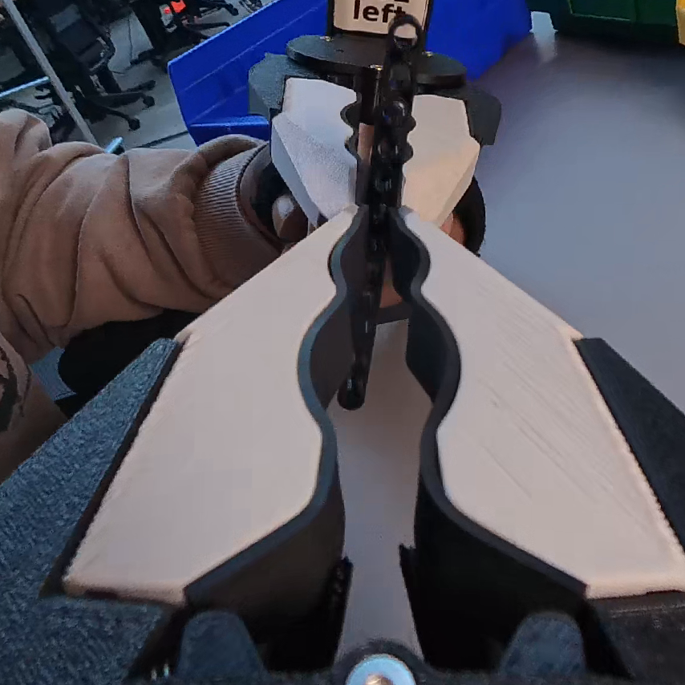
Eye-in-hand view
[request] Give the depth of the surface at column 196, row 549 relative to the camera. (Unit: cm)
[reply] about 7.0 cm
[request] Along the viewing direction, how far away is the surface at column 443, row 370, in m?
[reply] about 0.099 m
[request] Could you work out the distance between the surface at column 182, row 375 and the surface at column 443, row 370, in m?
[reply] about 0.038 m
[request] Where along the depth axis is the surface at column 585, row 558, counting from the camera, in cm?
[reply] about 6.7 cm
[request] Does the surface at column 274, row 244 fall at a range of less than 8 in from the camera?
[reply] no
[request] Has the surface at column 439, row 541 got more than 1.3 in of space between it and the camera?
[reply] yes
